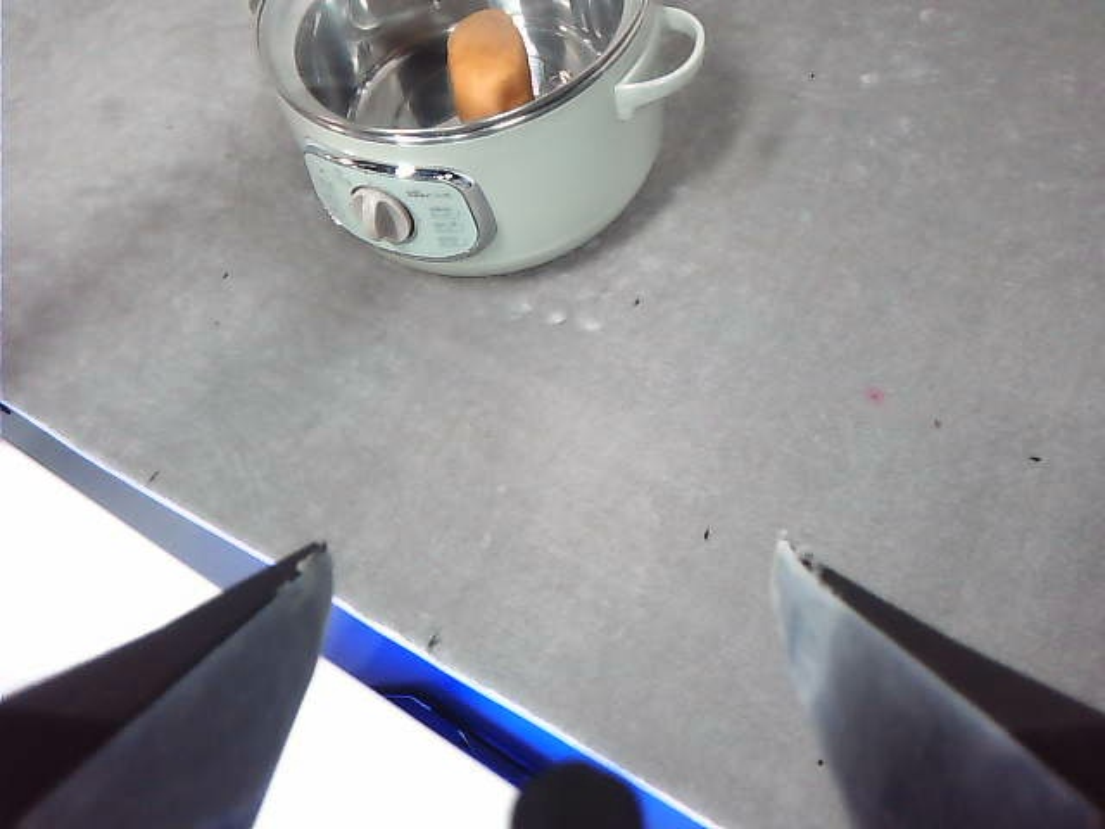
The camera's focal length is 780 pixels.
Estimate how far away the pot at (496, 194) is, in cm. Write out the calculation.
Real size ≈ 22.3 cm
Edges: (297, 138), (660, 138)
Size in the image = 660 - 297 = 363 px
Distance = focal length * real size / size in the image = 780 * 22.3 / 363 = 47.9 cm
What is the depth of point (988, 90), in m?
0.56
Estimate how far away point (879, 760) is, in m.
0.10
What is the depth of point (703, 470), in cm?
45.2
